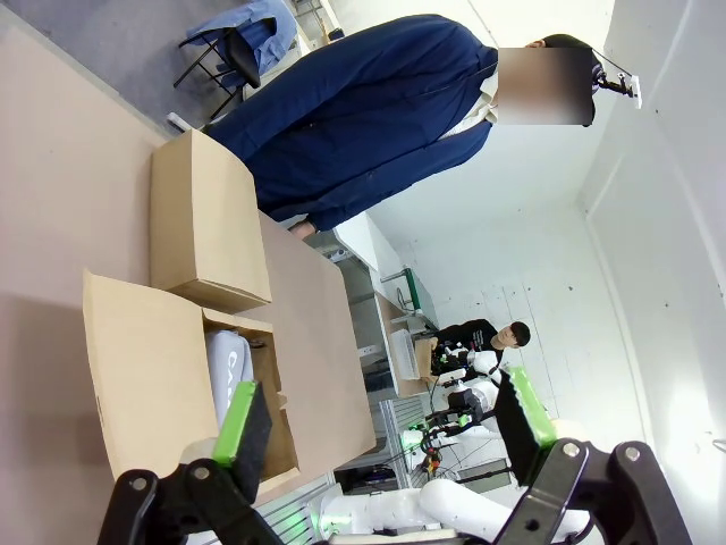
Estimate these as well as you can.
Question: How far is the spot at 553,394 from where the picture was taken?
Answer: Roughly 127.1 in.

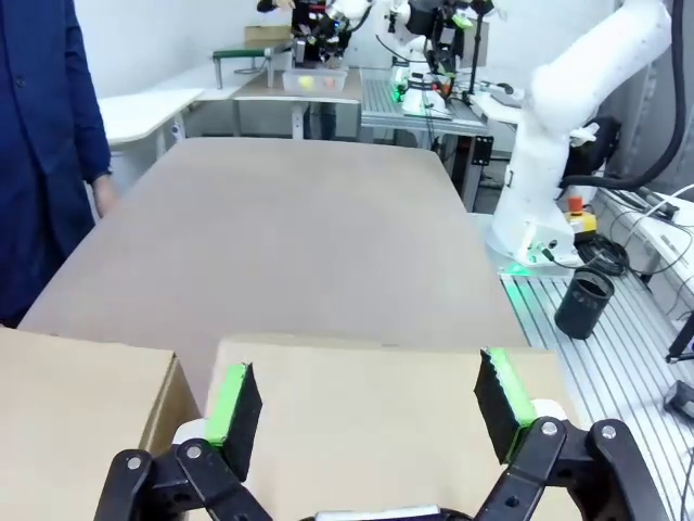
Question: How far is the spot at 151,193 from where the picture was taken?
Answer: Roughly 24.1 in.

